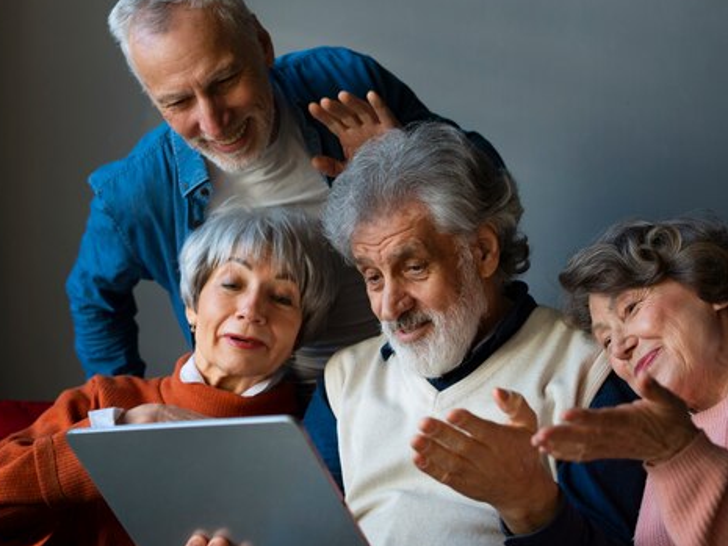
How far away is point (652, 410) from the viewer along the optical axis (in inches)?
58.9

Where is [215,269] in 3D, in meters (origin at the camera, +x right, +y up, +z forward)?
(-0.27, 0.01, 2.45)

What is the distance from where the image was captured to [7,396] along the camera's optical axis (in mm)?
3843

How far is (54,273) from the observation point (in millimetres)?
3756

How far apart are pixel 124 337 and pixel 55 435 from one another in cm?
70

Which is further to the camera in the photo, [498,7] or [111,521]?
[498,7]

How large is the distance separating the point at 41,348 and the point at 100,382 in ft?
4.36

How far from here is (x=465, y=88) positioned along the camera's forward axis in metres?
3.08

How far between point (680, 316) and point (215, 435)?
0.76 meters

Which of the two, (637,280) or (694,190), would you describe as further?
(694,190)

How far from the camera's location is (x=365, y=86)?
8.84ft

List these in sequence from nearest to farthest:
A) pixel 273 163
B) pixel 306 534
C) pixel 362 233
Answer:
pixel 306 534, pixel 362 233, pixel 273 163

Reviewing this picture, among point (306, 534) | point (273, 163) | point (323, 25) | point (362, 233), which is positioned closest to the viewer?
point (306, 534)

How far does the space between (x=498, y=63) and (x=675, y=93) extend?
42cm

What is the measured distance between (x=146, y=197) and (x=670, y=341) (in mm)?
1173

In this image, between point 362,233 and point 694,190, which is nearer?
point 362,233

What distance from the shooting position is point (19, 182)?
375 centimetres

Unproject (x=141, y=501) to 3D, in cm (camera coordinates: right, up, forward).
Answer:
(-32, -33, 194)

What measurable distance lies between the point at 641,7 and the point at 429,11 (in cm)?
52

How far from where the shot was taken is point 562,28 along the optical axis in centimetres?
294

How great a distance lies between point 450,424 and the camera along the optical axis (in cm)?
173

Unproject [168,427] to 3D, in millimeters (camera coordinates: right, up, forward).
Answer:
(-261, -207, 1780)

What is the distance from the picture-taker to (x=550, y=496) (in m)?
1.80
